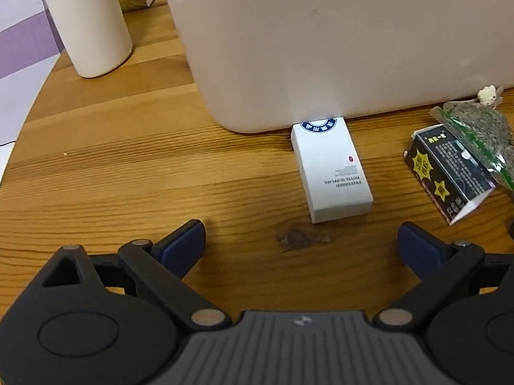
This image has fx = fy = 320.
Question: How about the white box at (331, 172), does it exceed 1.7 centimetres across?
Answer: yep

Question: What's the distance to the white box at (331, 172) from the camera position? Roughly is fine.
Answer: Roughly 17 centimetres.

